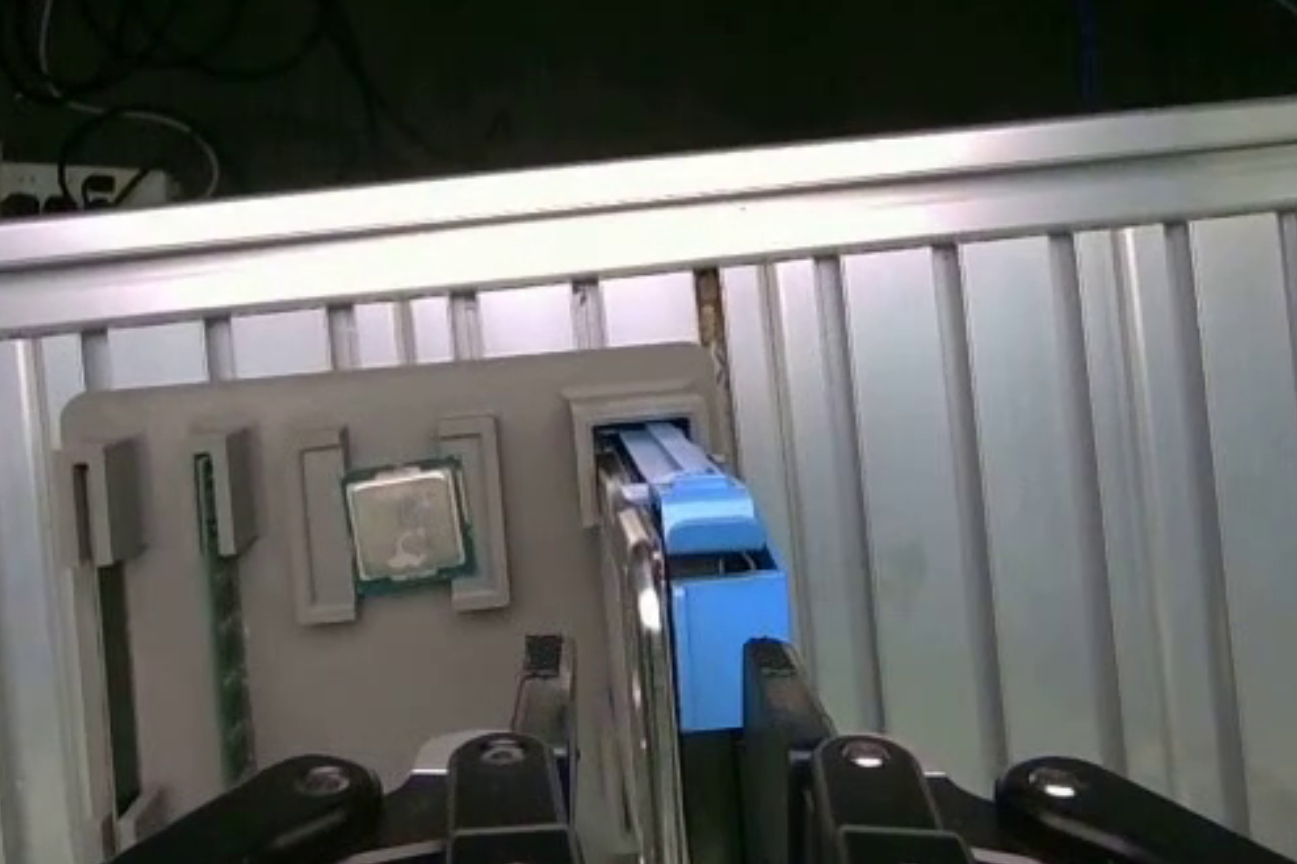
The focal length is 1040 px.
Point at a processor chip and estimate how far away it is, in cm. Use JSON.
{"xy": [408, 526], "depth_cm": 31.4}
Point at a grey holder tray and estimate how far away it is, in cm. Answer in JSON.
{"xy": [523, 397], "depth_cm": 32.9}
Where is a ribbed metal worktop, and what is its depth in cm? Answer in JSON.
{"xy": [1072, 426], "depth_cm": 34.3}
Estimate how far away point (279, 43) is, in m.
1.149
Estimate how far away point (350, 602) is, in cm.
31.5
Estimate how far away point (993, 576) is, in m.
0.340
